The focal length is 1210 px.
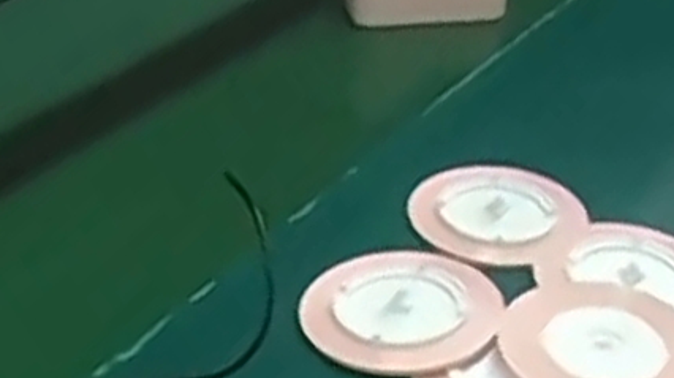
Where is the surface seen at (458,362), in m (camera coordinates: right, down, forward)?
(0.057, 0.082, 0.574)

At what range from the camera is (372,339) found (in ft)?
1.92

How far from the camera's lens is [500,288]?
63.2 cm

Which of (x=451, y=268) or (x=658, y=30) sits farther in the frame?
(x=658, y=30)

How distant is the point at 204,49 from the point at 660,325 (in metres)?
0.39

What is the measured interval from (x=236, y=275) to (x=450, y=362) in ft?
0.42

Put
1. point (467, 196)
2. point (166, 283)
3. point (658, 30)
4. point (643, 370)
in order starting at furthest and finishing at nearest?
point (658, 30) → point (467, 196) → point (166, 283) → point (643, 370)

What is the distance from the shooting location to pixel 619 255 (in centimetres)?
65.0

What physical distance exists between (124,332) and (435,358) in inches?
6.09

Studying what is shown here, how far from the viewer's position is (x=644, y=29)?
42.96 inches

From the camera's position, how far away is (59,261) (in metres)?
0.62

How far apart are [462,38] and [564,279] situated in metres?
0.36

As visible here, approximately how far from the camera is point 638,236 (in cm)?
66.6

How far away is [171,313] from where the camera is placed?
61.5 centimetres

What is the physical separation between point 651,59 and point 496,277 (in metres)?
0.57

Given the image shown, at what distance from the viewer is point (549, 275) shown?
634mm

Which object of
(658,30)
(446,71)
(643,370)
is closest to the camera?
(643,370)

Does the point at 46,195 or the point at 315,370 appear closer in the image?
the point at 315,370

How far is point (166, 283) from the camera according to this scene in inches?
25.11

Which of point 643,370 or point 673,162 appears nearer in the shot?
point 643,370

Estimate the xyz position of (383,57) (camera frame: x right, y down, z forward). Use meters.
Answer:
(0.036, -0.102, 0.939)

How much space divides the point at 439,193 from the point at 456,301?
10.8 centimetres

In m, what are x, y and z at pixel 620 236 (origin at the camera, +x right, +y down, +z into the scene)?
(0.157, 0.026, 0.670)
